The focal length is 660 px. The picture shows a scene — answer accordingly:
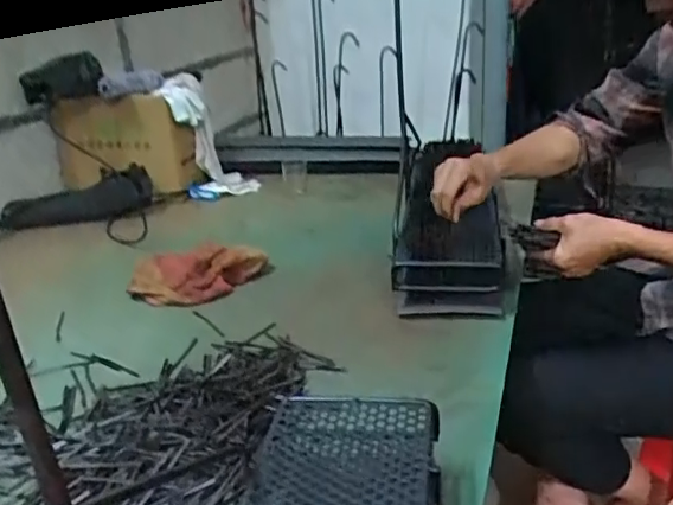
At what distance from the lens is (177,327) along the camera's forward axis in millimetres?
980

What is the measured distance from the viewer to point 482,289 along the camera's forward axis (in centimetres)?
95.5

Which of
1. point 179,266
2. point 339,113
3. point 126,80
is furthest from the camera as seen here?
point 339,113

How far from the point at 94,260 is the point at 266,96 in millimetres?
1410

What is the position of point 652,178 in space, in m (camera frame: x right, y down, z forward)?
(1.123, -0.263, 2.364)

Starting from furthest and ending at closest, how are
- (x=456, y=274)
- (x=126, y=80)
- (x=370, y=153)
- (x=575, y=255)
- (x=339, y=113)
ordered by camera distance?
(x=339, y=113)
(x=370, y=153)
(x=126, y=80)
(x=456, y=274)
(x=575, y=255)

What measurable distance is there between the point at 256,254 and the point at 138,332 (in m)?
0.237

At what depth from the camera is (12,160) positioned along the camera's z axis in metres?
1.574

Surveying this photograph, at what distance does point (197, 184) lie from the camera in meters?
1.608

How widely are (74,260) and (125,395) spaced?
0.602 m

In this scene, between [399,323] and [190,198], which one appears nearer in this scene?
[399,323]

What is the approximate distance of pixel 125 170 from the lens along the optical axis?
153.9 centimetres

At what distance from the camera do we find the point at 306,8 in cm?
236.5

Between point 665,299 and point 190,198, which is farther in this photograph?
point 190,198

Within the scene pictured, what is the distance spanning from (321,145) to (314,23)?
82.0 cm

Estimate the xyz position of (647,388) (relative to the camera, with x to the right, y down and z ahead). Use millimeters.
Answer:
(413, 180, 882)

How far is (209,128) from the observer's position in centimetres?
158.6

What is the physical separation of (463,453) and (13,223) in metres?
1.351

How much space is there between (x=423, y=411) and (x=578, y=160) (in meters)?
0.584

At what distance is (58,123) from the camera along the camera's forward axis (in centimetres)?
156.5

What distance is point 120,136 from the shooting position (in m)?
1.539

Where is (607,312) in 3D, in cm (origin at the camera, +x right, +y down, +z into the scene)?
(44.8, 9.9, 110.0)

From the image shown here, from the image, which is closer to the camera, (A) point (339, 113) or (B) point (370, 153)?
(B) point (370, 153)
